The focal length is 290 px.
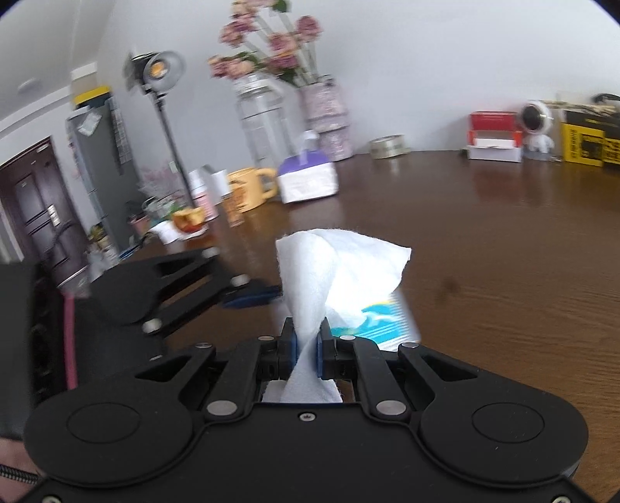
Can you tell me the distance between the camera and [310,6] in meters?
0.615

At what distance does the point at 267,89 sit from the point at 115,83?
2.273 m

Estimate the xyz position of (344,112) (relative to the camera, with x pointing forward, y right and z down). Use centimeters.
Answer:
(73.1, 10.5, -39.1)

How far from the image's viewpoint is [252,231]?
46.2cm

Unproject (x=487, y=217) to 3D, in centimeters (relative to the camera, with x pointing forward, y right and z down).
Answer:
(30.3, 22.2, -4.4)

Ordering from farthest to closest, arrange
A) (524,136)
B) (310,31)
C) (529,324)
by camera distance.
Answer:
(310,31), (524,136), (529,324)

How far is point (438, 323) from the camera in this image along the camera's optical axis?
0.191m

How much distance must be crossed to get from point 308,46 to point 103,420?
80.0 cm

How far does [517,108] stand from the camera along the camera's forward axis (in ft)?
1.509

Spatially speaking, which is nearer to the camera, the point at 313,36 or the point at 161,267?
the point at 161,267

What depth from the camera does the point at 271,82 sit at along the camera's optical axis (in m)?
0.573

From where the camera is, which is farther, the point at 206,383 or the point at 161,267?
the point at 161,267

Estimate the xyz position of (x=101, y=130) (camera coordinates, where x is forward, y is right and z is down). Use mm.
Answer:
(2030, -1932, -1163)

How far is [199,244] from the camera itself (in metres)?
0.486

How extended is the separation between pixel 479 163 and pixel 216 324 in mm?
555

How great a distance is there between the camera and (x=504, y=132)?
44.5 centimetres

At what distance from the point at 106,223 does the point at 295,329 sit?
2.932 metres

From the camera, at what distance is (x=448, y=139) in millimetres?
625

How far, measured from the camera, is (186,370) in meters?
0.068

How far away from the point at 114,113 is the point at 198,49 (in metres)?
1.651

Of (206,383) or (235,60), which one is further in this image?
(235,60)

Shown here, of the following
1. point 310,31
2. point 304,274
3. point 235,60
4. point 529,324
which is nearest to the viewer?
point 304,274

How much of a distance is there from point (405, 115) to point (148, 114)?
179.9 cm
